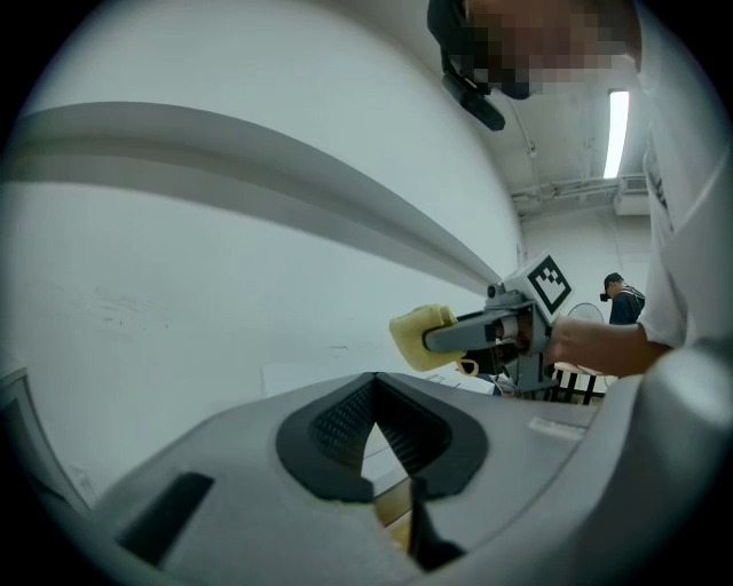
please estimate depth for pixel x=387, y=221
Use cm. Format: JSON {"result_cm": 68.0}
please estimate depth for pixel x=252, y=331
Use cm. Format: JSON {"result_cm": 40.4}
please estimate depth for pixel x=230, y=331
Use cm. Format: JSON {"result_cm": 37.0}
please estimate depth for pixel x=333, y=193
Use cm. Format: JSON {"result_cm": 53.3}
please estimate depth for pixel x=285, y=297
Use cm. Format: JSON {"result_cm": 46.0}
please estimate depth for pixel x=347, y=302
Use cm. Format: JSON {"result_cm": 58.0}
